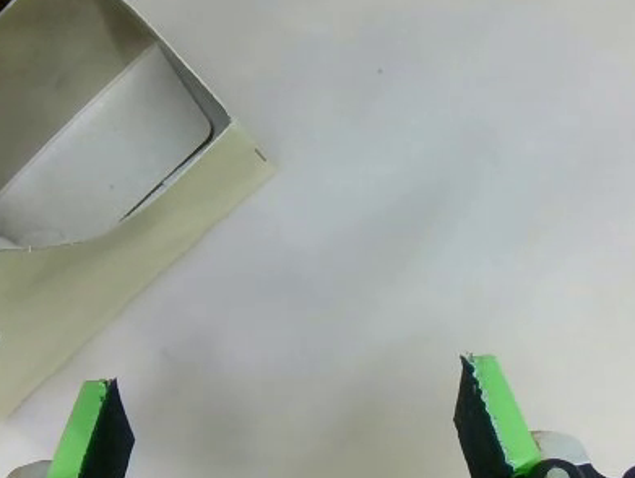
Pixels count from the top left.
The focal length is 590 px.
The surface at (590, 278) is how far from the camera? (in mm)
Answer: About 235 mm from the camera.
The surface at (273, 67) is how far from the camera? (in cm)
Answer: Estimated at 25.0 cm.
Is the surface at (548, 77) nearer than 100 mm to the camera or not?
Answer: No.
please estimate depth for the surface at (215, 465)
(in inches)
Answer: Somewhere near 9.6 in.
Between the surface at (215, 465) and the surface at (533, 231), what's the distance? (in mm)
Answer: That's roughly 170 mm.
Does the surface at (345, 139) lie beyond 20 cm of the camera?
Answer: Yes.
